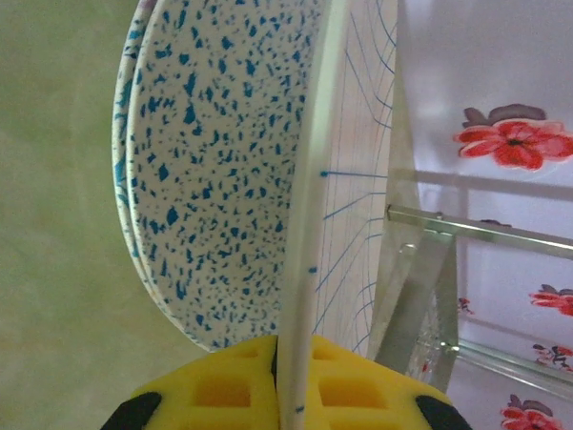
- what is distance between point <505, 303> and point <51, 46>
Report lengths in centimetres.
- Around 72.4 centimetres.
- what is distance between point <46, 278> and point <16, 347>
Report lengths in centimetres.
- Around 2.5 centimetres.
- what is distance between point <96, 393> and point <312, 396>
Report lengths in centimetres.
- Around 13.6 centimetres.
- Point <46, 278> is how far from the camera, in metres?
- 0.133 metres from the camera.
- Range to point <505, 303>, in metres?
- Depth: 0.644 metres.
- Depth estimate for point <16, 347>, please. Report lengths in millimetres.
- I'd estimate 129 millimetres.
